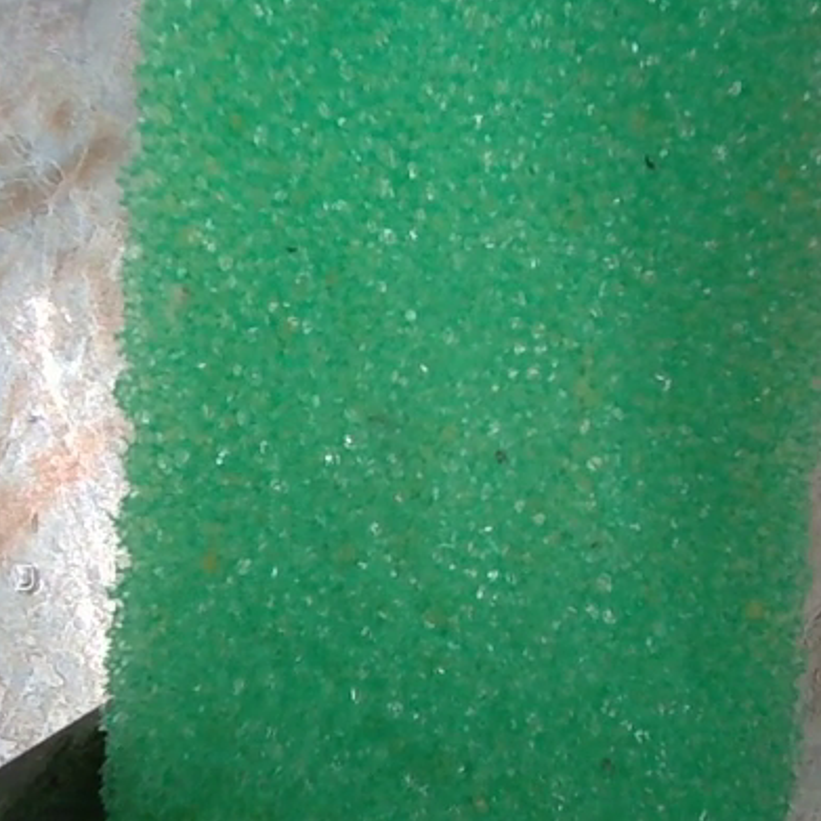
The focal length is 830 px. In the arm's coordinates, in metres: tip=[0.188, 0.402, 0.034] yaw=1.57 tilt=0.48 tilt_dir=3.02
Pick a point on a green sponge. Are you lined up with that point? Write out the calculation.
Green sponge: pixel (477, 414)
Where the gripper would land: (502, 736)
Offset right in the picture ~ -0.003 m
Offset up in the picture ~ 0.037 m
Picture right, in the arm's axes = (cos(yaw), sin(yaw)) = (cos(1.57), sin(1.57)) = (0.001, 1.000)
Picture up, in the arm's axes = (-sin(yaw), cos(yaw)) = (-1.000, 0.001)
Move = offset right * picture right + offset up * picture up = -0.003 * (0.001, 1.000) + 0.037 * (-1.000, 0.001) = (-0.037, -0.003) m
Target = tip + move = (0.188, 0.402) + (-0.037, -0.003) = (0.151, 0.399) m
Length of the move = sqrt((-0.037)**2 + (-0.003)**2) = 0.037 m
Lined up (within 0.02 m)? 0.037 >= 0.02, so no
